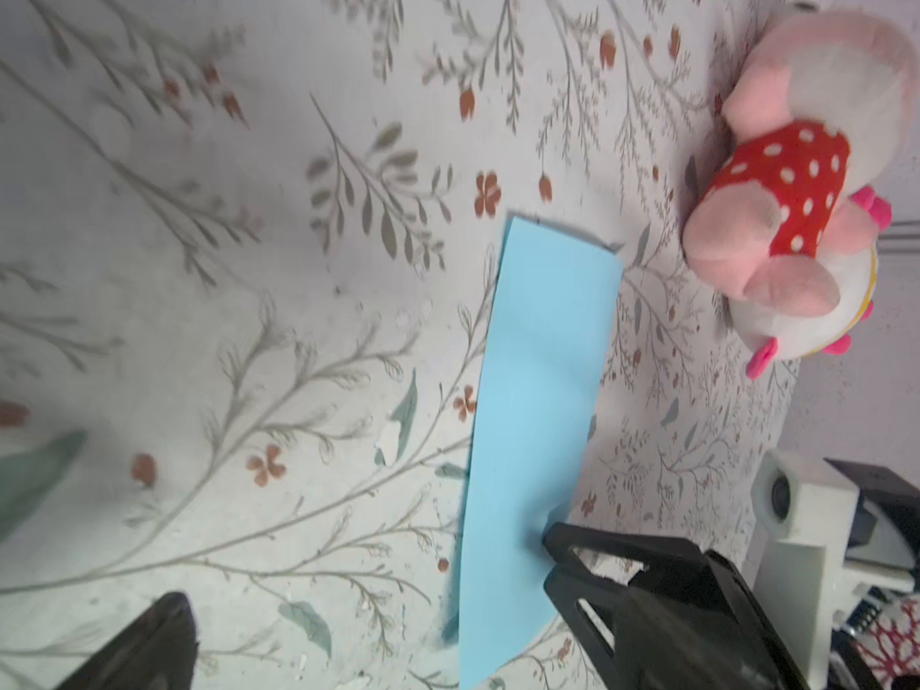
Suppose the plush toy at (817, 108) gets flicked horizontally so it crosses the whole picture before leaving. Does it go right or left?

Left.

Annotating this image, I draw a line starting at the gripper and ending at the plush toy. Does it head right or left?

Right.

